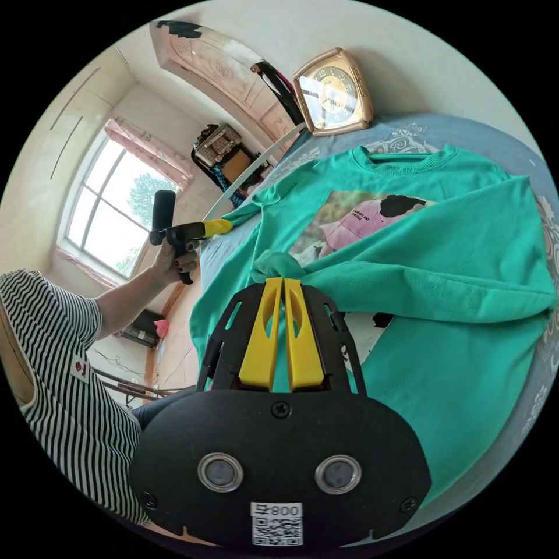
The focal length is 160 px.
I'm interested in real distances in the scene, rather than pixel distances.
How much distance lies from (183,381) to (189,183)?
2.638 m

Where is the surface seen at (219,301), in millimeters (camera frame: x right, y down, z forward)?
(-144, 43, 366)

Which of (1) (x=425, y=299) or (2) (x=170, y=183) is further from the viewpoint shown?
(2) (x=170, y=183)

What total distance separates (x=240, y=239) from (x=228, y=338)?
1.523 feet

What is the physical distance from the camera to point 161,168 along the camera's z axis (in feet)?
5.375

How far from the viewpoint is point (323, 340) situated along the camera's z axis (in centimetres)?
7.3

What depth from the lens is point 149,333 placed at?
8.419 feet

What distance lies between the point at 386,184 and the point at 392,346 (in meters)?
0.260

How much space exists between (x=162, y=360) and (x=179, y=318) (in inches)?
31.94

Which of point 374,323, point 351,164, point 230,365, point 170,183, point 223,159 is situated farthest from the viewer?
point 170,183

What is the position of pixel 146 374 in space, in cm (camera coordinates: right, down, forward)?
(-262.9, 178.5, 223.4)

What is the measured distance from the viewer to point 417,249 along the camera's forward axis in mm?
145

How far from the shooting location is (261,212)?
0.506 metres

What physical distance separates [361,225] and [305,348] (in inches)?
8.79

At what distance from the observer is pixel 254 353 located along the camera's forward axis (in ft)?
0.221

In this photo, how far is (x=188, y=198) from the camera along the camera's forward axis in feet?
6.929

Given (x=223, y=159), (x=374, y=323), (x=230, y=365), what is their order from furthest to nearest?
1. (x=223, y=159)
2. (x=374, y=323)
3. (x=230, y=365)

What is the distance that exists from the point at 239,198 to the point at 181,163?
3.747ft

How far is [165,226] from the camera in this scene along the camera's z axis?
0.238 m

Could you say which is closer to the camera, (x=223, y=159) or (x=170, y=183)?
(x=223, y=159)

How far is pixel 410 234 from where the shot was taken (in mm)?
149

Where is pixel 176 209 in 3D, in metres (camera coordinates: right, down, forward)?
(-1.642, -1.167, 2.118)
